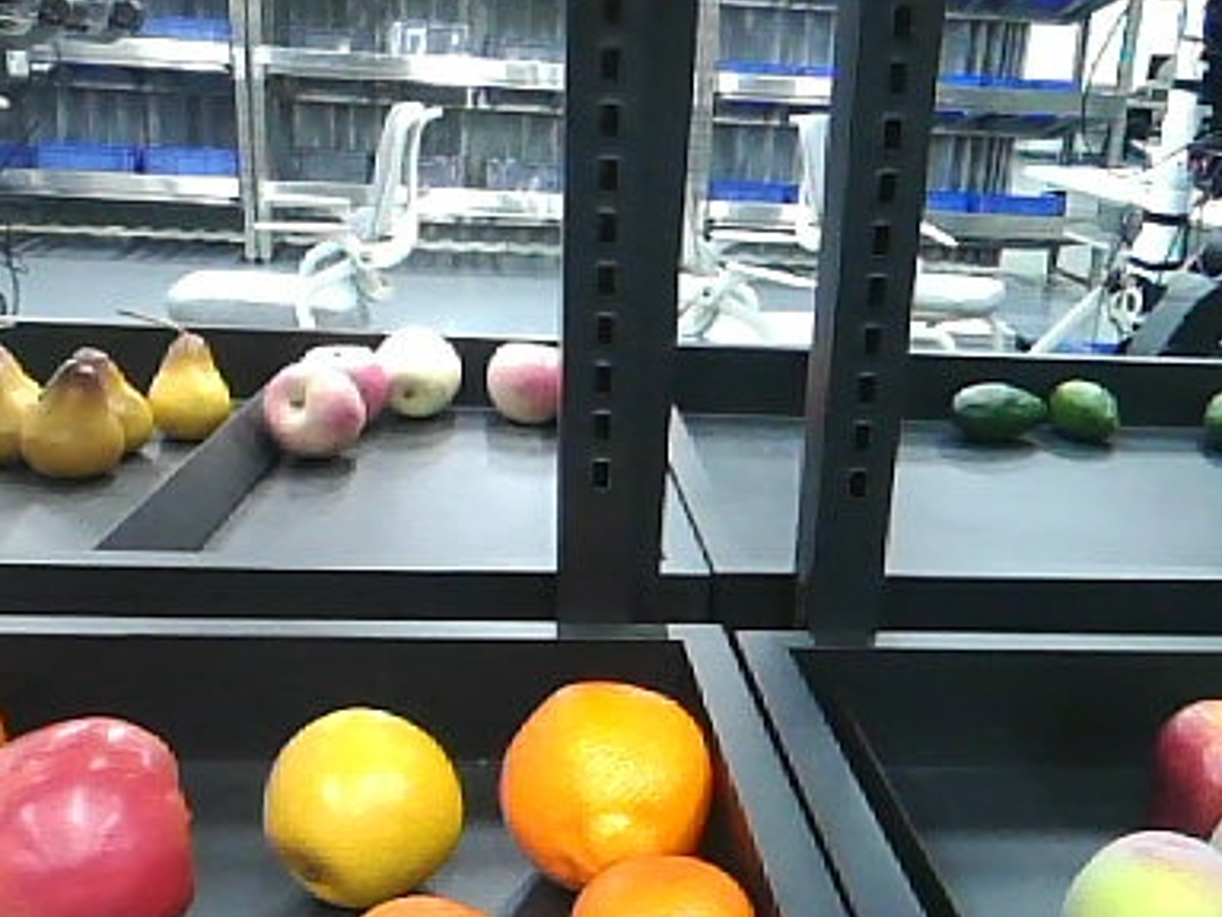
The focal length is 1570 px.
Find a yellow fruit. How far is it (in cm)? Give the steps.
Position in the image: (364, 816)
Opposite edges: (292, 875), (432, 736)
Apparent size = √((432 − 292)² + (875 − 736)²) = 197 px
Real size ≈ 8.1 cm
Depth = focal length × real size ÷ apparent size = 1570 × 8.1 ÷ 197 = 64.6 cm
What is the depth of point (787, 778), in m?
0.687
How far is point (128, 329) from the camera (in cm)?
149.4
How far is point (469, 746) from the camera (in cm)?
82.5
